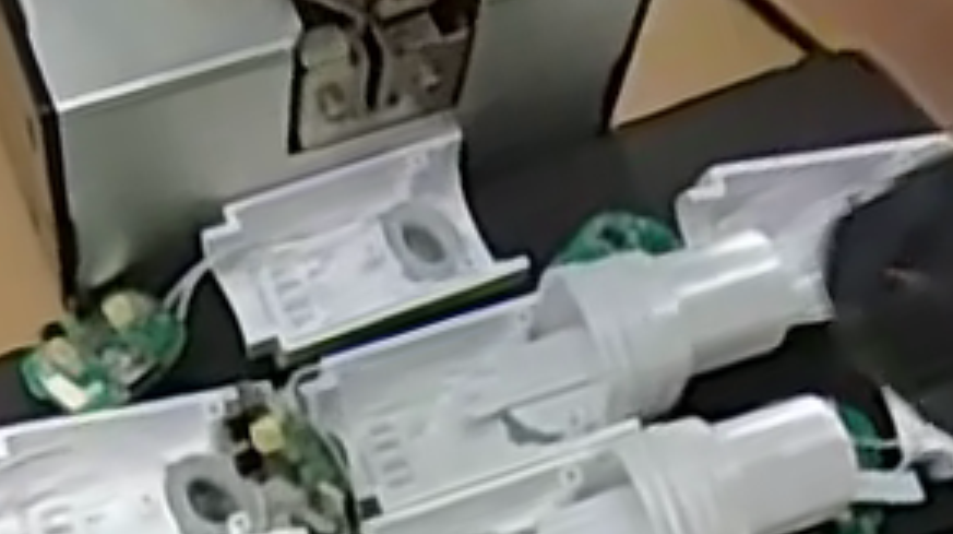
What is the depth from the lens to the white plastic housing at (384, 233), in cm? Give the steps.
Edge pixels: (248, 354), (524, 258)
Physical span across the view ~ 6.0 cm
Span in the image = sqrt((524 - 248)**2 + (354 - 258)**2) = 292 px
Focal length ~ 1840 px
Depth = focal length * physical span / span in the image = 1840 * 6.0 / 292 = 37.8 cm
